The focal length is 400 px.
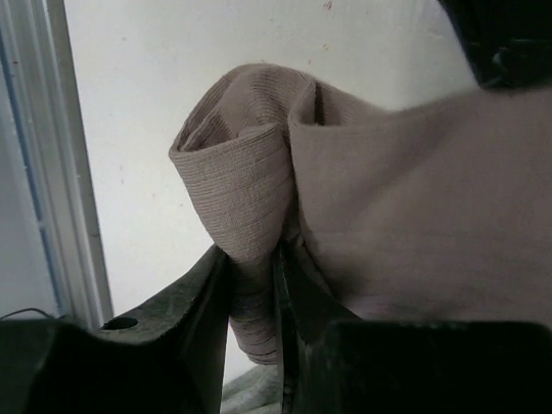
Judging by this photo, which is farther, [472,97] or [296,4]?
[296,4]

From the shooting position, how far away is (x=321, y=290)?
0.316 ft

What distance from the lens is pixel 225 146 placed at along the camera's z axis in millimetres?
115

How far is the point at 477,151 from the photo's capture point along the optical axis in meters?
0.103

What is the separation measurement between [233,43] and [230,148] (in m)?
0.051

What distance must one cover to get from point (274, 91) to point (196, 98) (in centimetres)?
4.8

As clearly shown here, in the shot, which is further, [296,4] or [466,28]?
[296,4]

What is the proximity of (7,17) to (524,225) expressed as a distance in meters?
0.282

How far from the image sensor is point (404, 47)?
0.110 m

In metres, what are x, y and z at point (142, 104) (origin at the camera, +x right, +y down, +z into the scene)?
(-0.063, -0.048, 0.186)

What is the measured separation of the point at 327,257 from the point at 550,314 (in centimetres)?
6.2

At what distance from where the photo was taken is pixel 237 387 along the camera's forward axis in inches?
7.97

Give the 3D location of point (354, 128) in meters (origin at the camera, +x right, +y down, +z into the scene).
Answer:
(0.022, -0.022, 0.113)

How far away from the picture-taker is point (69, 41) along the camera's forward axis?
8.19 inches

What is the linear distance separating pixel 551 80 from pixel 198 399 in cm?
10.4

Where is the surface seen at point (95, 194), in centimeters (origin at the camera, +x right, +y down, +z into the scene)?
(-11.0, -0.8, 24.2)

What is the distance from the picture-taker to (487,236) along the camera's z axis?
0.107 m

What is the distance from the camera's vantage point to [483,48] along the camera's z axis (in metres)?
0.077

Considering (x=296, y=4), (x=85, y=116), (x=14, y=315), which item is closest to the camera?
(x=296, y=4)

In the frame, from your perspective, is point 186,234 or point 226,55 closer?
point 226,55

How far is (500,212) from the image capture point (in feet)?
0.341

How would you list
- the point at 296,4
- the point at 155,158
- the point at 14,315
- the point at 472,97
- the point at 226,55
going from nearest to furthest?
the point at 472,97, the point at 296,4, the point at 226,55, the point at 155,158, the point at 14,315

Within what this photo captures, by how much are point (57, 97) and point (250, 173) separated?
17.1cm
